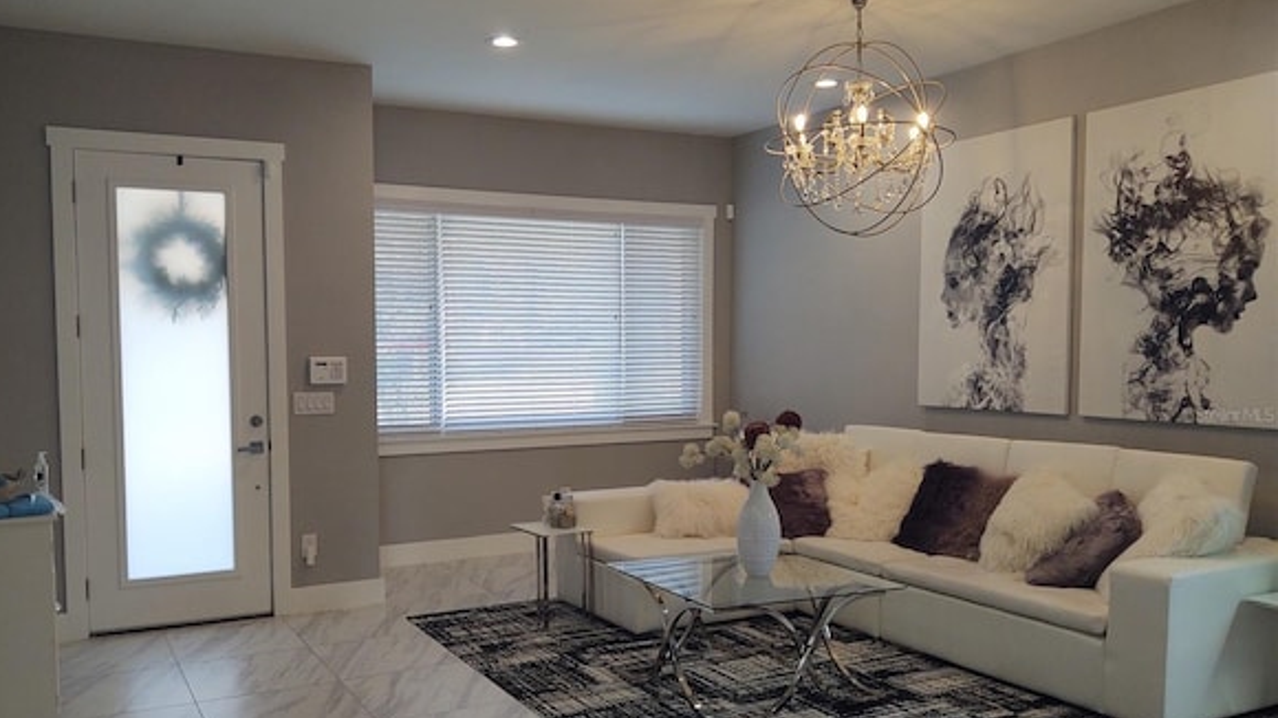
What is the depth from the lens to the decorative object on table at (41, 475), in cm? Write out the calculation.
Edge pixels: (41, 451), (41, 493)
Real size parallel to the image plane ≈ 16.4 cm
Size in pixels = 493 - 451 = 42 px
Focal length ≈ 1060 px
Distance = focal length · real size / size in pixels = 1060 · 16.4 / 42 = 413.9 cm
